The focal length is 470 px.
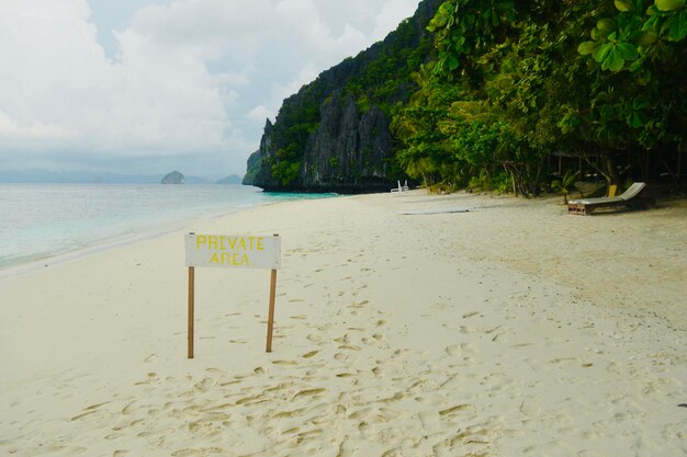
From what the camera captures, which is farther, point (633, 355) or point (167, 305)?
point (167, 305)

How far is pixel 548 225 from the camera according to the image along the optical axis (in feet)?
40.0

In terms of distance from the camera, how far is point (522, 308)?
211 inches

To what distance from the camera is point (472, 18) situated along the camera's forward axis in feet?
12.1

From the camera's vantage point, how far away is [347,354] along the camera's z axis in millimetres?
4285

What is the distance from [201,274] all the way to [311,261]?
191 centimetres

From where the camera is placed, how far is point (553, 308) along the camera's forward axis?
5324 mm

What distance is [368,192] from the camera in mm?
79750

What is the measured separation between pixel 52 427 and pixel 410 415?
2477 mm

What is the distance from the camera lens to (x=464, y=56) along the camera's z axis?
437 cm

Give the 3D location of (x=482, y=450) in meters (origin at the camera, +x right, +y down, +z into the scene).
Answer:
(0.81, 1.30, 2.74)

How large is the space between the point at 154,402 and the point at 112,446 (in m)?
0.56

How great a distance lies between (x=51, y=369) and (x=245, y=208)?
1388 inches

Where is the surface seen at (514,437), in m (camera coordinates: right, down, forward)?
(1.04, 1.27, 2.87)

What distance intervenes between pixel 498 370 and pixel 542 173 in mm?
20355

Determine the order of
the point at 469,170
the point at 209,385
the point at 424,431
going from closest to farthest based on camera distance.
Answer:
the point at 424,431 → the point at 209,385 → the point at 469,170

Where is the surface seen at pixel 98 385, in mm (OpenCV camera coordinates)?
(-2024, 1295, 3891)

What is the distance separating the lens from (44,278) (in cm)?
948

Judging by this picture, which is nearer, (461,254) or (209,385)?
(209,385)

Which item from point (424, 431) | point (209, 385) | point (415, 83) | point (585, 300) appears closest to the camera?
point (424, 431)

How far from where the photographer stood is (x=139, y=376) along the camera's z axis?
4023 millimetres

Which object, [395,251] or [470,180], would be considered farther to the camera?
[470,180]

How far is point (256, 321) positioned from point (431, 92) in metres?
28.2
